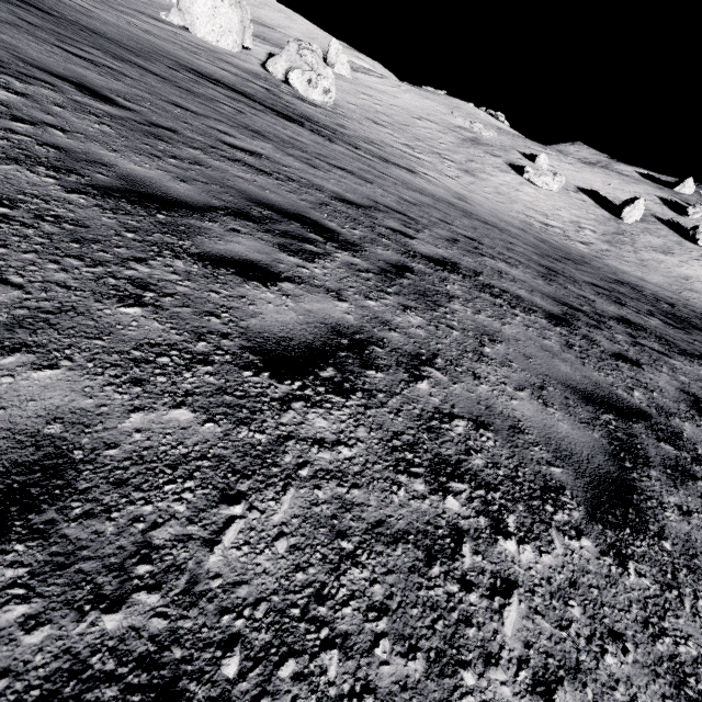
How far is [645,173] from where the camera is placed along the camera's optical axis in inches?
2290

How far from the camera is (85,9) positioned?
1485 centimetres

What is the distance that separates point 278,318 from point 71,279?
108 cm

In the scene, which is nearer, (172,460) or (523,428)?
(172,460)

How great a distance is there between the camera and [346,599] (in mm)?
1143

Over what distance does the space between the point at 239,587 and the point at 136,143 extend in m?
4.81

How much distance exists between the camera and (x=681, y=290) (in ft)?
79.1

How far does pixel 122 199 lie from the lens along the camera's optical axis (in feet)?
9.05

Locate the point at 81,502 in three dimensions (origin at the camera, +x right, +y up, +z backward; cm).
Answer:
(-81, -46, -105)

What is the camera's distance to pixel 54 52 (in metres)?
6.23

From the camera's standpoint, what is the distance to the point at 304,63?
77.1ft

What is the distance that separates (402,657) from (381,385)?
132 cm

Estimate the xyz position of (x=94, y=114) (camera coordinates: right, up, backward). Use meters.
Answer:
(-3.09, 2.85, -4.23)

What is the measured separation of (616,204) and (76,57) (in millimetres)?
44333

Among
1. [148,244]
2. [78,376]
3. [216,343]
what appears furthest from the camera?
[148,244]

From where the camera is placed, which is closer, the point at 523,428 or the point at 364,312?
the point at 523,428

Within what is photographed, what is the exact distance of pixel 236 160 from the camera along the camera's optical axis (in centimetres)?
542

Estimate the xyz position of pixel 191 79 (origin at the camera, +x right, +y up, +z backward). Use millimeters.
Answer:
(-5360, 9118, -11789)

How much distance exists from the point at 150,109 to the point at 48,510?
703cm

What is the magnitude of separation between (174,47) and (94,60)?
46.1 feet

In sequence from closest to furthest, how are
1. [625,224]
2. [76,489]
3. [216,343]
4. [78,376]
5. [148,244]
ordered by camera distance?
[76,489], [78,376], [216,343], [148,244], [625,224]

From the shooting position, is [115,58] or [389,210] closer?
[389,210]

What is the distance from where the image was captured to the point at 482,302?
185 inches
